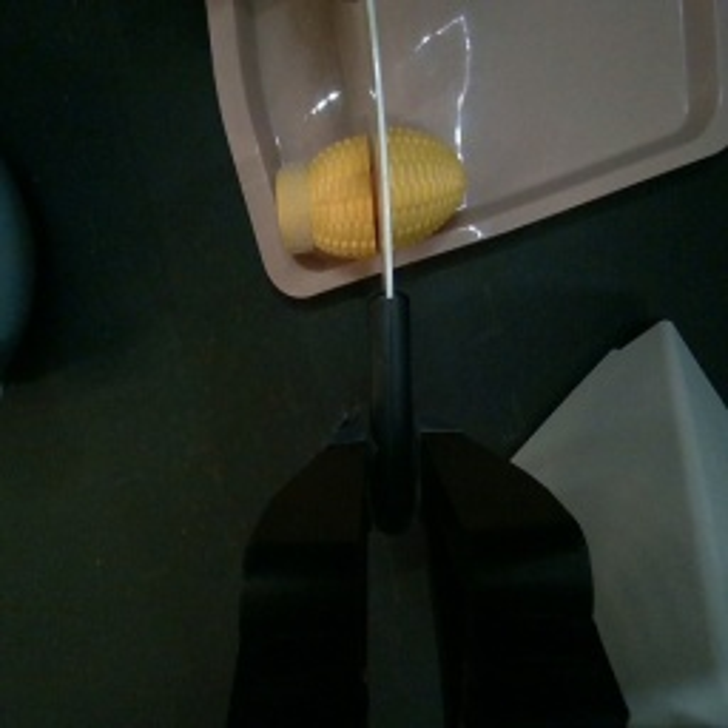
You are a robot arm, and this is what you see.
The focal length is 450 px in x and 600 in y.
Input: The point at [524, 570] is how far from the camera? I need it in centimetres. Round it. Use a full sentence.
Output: Looking through the camera, the point at [524, 570] is about 7 centimetres away.
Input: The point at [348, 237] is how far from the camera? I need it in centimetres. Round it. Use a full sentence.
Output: The camera sees the point at [348, 237] at a depth of 17 centimetres.
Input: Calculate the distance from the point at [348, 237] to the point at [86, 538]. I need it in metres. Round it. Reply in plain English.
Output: Straight-line distance, the point at [348, 237] to the point at [86, 538]: 0.16 metres.
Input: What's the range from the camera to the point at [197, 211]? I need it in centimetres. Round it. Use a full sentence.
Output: The estimated depth of the point at [197, 211] from the camera is 20 centimetres.
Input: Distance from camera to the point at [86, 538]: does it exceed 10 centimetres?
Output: Yep
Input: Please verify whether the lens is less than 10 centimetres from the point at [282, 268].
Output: Nope
